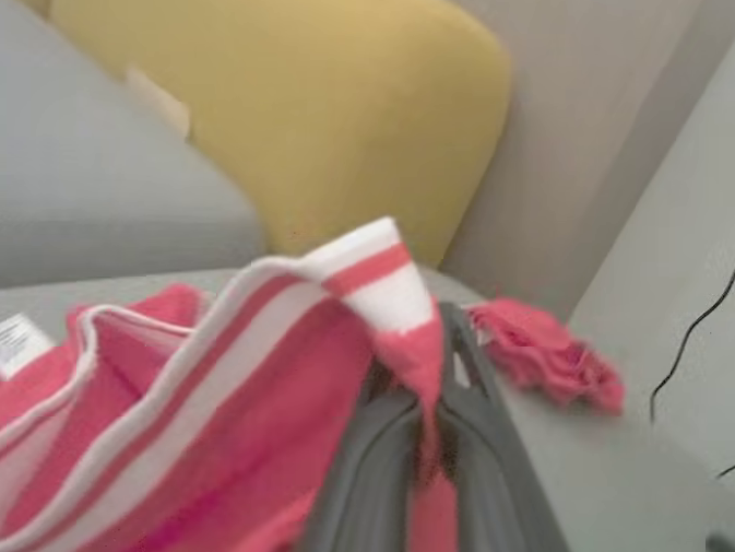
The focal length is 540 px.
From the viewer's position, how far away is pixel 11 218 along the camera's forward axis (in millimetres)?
512

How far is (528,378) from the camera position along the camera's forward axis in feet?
1.517

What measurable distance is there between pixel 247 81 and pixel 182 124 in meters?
0.182

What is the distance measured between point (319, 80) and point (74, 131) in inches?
11.79

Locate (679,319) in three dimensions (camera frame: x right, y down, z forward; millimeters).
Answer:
(500, 70, 805)

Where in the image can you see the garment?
(163, 446)

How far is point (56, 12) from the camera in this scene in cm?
131.4

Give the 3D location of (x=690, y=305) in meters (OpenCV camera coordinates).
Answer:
(0.511, 0.047, 0.792)

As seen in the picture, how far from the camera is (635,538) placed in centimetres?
35.4

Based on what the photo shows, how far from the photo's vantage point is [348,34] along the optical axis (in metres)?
0.685

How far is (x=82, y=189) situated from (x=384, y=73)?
364 mm

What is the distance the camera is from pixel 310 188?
0.740 metres

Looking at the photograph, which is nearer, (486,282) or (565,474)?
(565,474)

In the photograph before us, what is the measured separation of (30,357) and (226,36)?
0.705 metres

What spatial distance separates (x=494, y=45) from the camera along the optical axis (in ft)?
2.419

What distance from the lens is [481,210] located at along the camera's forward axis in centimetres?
86.7

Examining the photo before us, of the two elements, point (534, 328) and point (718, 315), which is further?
point (718, 315)

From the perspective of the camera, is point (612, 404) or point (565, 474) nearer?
point (565, 474)
